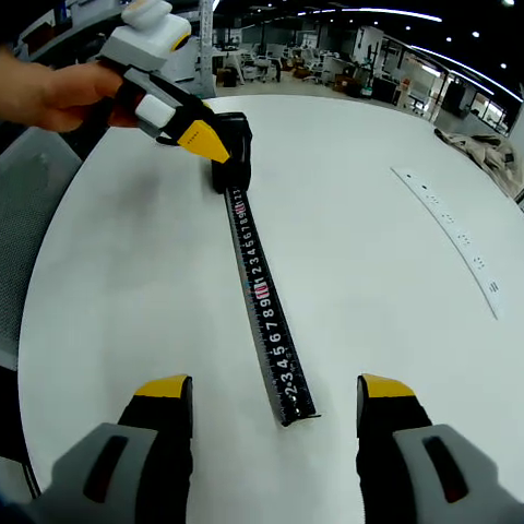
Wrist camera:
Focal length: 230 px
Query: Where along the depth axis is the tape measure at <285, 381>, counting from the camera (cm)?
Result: 14.4 cm
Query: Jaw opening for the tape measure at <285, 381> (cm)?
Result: 2.5 cm
